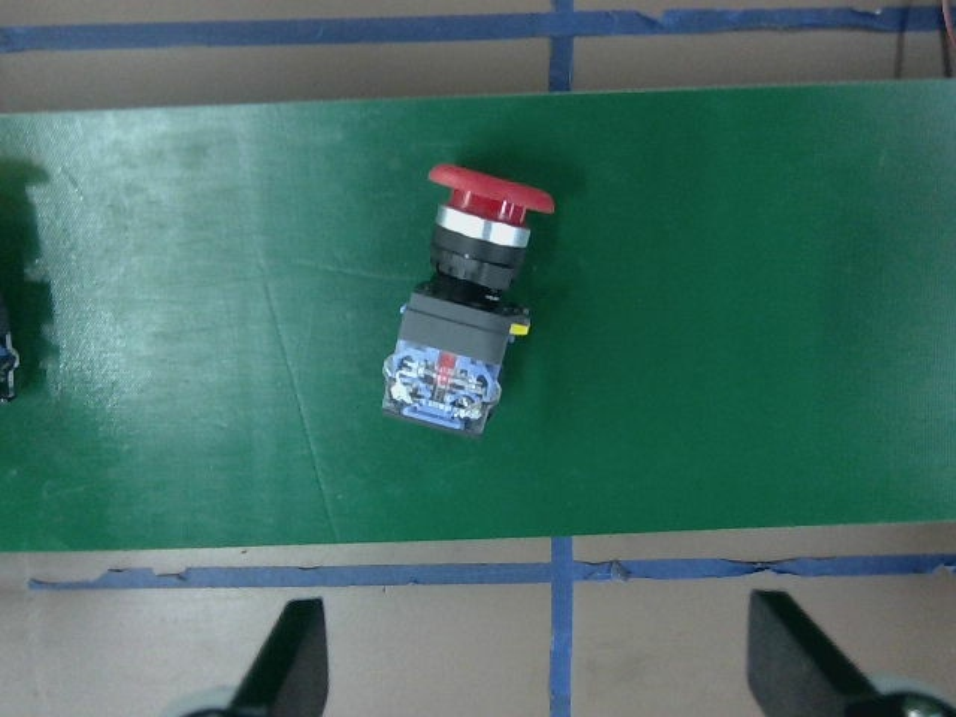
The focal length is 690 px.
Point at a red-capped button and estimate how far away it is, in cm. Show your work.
Pixel: (483, 194)
Edge pixels: (484, 217), (495, 178)
Size in the image = sqrt((495 - 484)^2 + (217 - 178)^2) = 41 px
True size ≈ 1.2 cm
Depth = focal length * true size / size in the image = 690 * 1.2 / 41 = 20.2 cm
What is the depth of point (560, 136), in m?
0.229
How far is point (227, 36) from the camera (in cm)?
29.0
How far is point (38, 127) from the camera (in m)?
0.227
